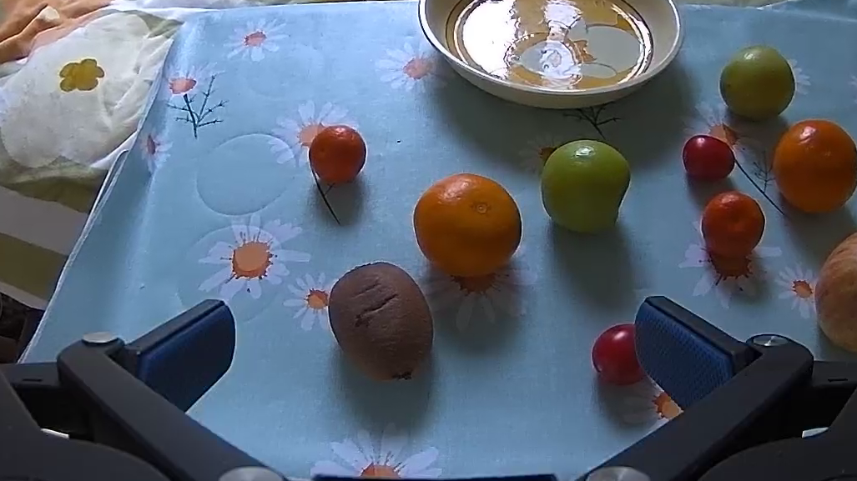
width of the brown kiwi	4.8 cm
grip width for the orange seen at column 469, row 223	5.7 cm
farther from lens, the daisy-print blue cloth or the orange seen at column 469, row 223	the daisy-print blue cloth
